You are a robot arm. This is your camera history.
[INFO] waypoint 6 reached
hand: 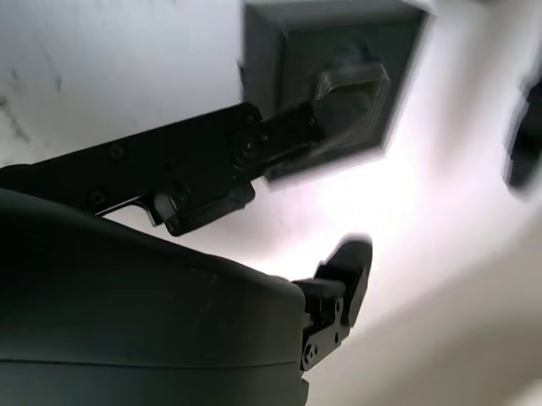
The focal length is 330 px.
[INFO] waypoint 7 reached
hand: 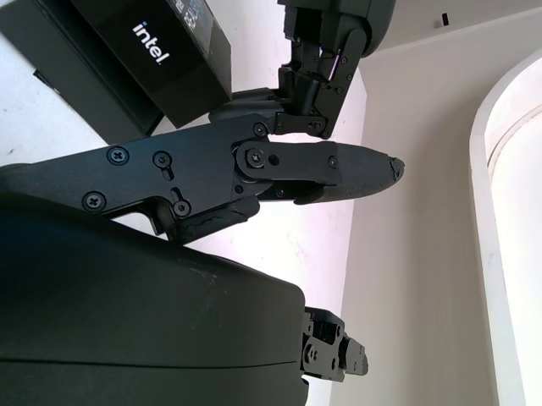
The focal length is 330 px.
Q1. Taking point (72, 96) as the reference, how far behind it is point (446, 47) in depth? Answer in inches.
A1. 37.6 inches.

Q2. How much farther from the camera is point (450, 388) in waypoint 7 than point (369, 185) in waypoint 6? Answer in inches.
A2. 10.7 inches.

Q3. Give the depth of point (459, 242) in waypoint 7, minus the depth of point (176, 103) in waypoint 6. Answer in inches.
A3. 22.9 inches.

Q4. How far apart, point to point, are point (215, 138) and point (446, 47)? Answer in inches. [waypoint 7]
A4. 52.4 inches.

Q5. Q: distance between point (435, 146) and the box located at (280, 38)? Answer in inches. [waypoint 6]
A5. 9.6 inches.

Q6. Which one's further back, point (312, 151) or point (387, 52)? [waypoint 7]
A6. Point (387, 52).

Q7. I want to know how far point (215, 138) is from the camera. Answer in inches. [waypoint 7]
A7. 3.3 inches.

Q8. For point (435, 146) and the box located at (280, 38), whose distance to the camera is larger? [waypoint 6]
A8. Point (435, 146).

